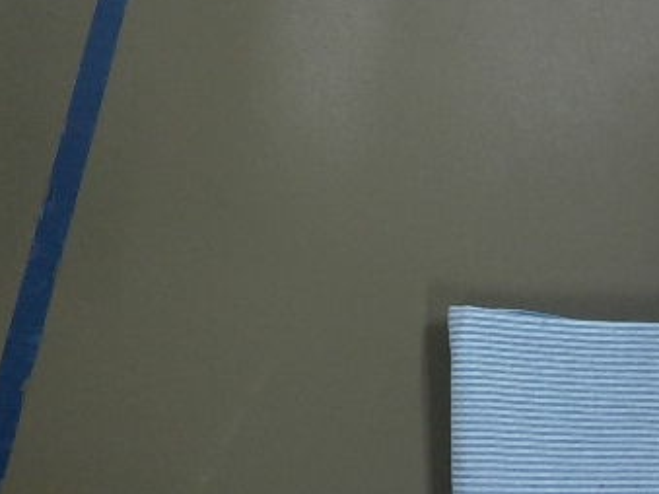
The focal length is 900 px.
The camera is separated from the surface at (426, 86) by 34.5 centimetres.
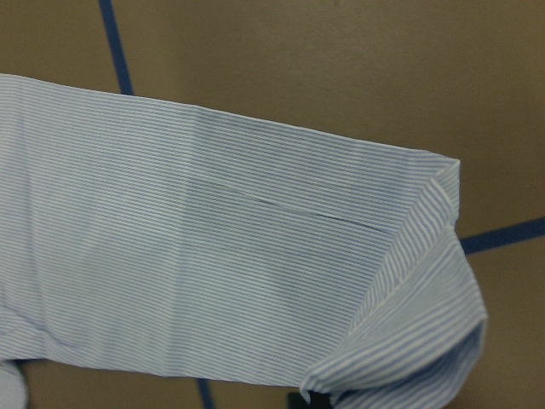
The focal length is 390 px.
The camera is separated from the surface at (232, 169) by 26.2 centimetres.
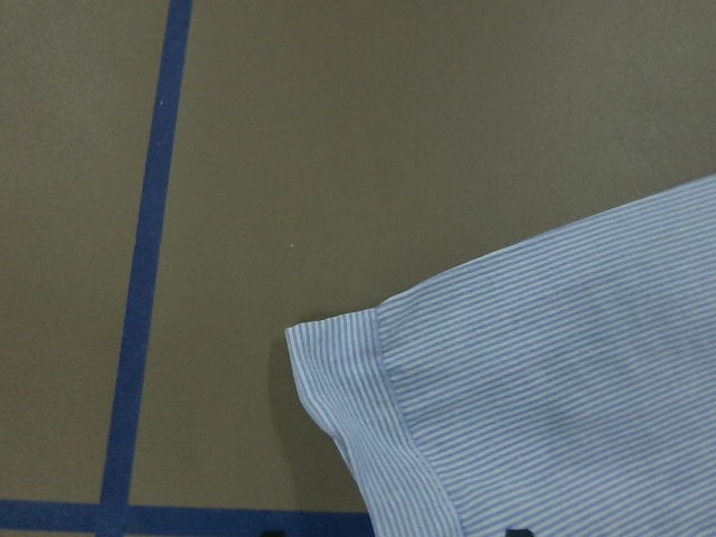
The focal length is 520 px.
The camera is separated from the surface at (238, 420) by 19.5 centimetres.
